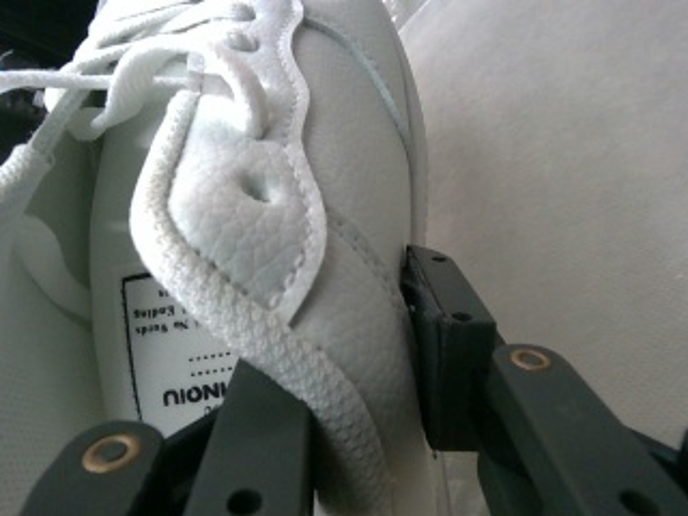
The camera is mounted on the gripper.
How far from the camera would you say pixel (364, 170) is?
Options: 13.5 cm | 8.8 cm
8.8 cm
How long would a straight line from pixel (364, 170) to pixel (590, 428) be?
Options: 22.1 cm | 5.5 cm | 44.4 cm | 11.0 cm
5.5 cm
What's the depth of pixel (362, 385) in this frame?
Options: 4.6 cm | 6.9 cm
6.9 cm
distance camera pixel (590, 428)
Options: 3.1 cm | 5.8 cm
5.8 cm
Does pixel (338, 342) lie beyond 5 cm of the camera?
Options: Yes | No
Yes
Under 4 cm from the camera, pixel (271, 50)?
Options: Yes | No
No
